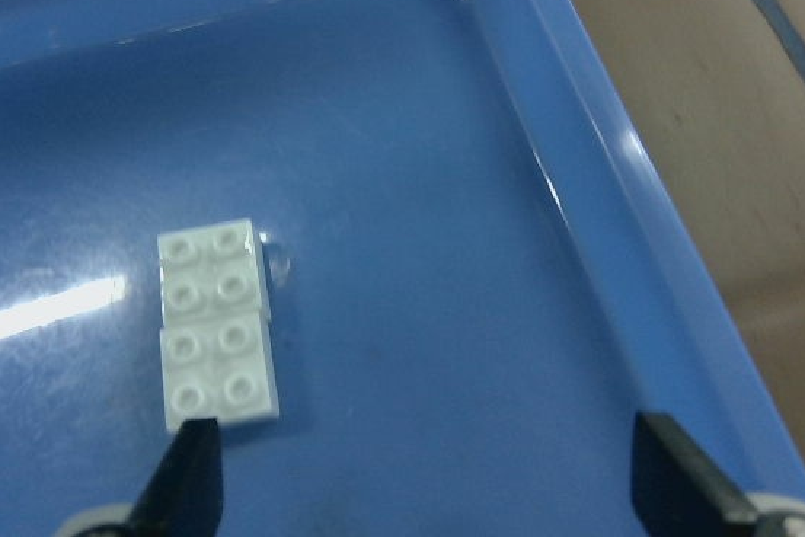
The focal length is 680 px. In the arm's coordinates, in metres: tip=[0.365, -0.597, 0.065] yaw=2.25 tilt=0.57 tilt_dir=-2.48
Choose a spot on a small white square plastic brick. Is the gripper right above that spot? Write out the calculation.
Small white square plastic brick: at (216, 361)
Where the gripper would land: (410, 455)
Error right in the image ≈ -0.060 m
Error up in the image ≈ 0.026 m
Image right, in the arm's axes = (cos(yaw), sin(yaw)) = (cos(2.25), sin(2.25)) = (-0.628, 0.778)
Image up, in the arm's axes = (-sin(yaw), cos(yaw)) = (-0.778, -0.628)
Move = error right × image right + error up × image up = -0.060 × (-0.628, 0.778) + 0.026 × (-0.778, -0.628) = (0.017, -0.063) m
Goal = tip + move = (0.365, -0.597) + (0.017, -0.063) = (0.382, -0.660) m
Distance to move = √(0.017² + (-0.063)²) = 0.065 m
Lined up (within 0.02 m)? 0.065 ≥ 0.02, so no
